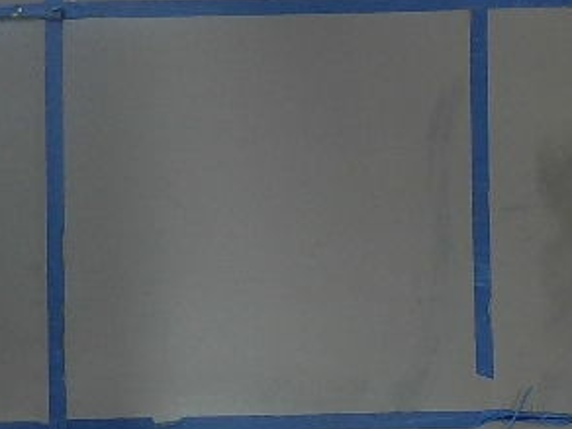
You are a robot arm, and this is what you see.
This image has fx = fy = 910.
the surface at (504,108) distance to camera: 51.8cm
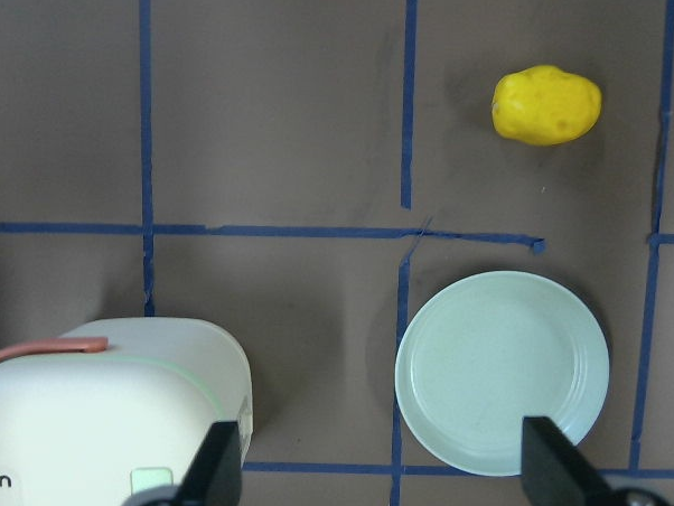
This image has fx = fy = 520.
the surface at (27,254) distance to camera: 49.9cm
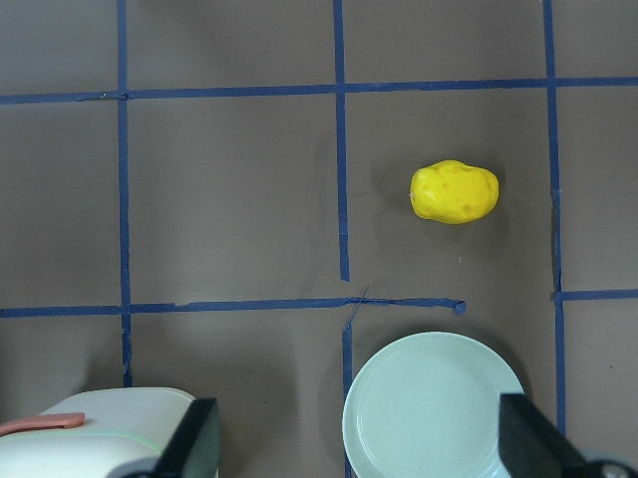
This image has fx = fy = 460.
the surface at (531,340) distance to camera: 51.8cm
